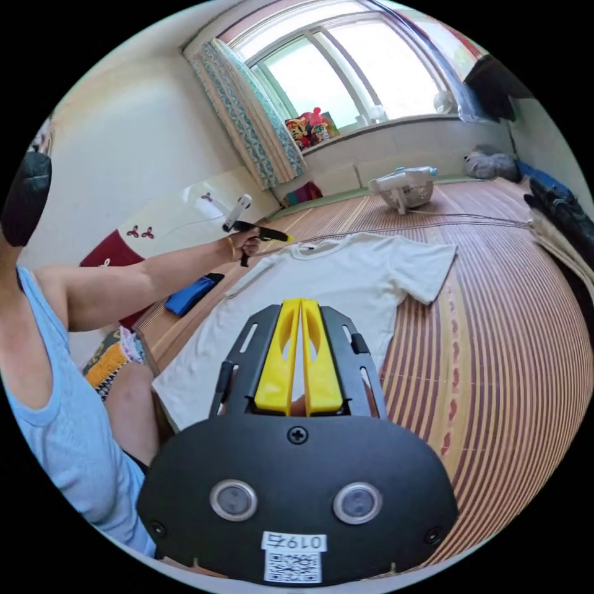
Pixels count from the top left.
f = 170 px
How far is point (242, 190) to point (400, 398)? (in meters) Somewhere around 1.945 meters.
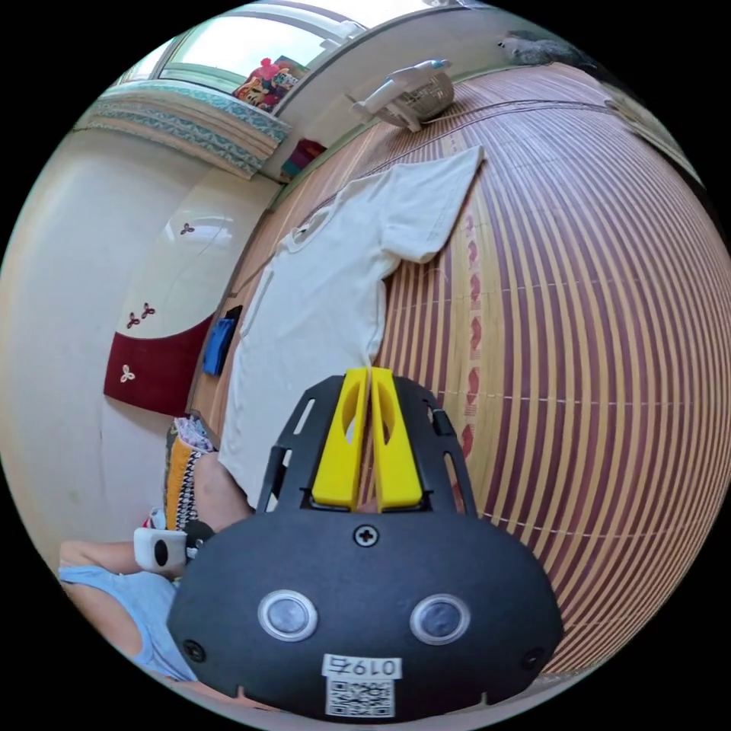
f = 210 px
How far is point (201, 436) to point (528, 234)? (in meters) Somewhere around 1.158 meters.
